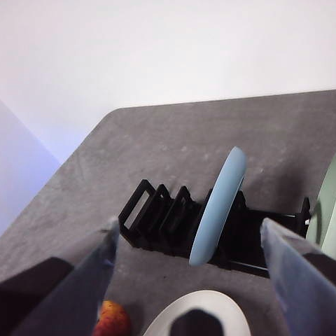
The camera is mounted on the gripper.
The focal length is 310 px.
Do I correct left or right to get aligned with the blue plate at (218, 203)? Right.
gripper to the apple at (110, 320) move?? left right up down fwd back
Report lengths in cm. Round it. Left by 12 centimetres; down by 32 centimetres; forward by 25 centimetres.
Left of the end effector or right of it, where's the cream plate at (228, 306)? Right.
